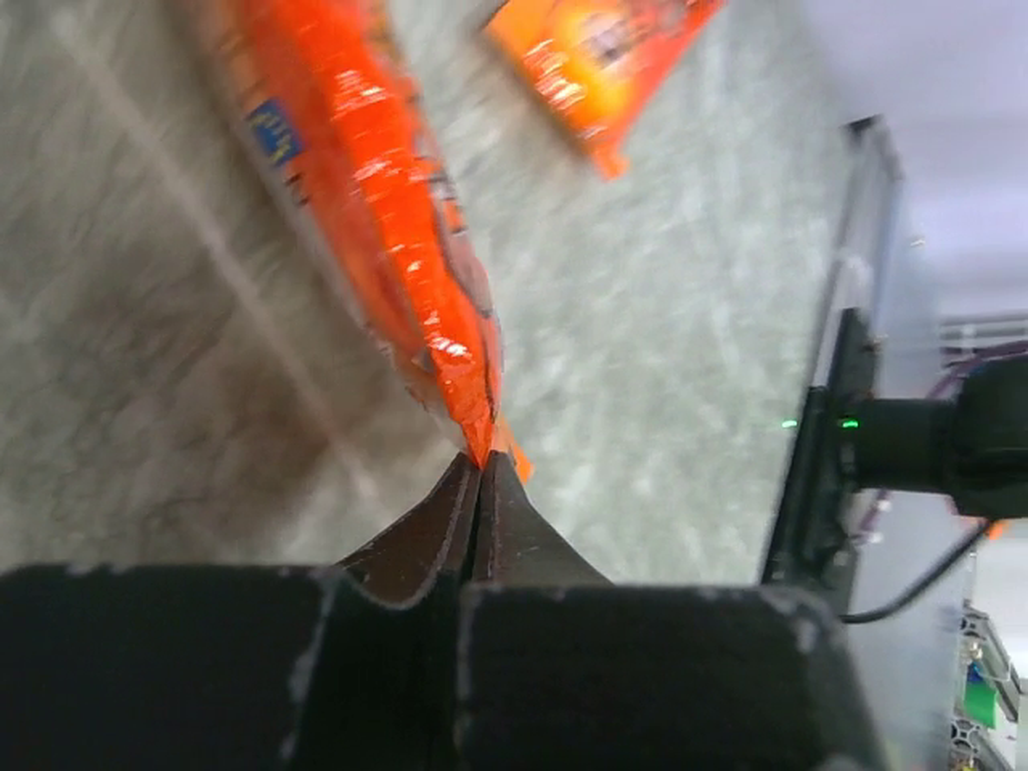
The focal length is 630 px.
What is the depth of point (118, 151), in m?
0.144
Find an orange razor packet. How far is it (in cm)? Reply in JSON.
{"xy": [315, 87], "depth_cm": 12.9}
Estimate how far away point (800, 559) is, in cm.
39.0
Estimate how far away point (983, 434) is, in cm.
35.0
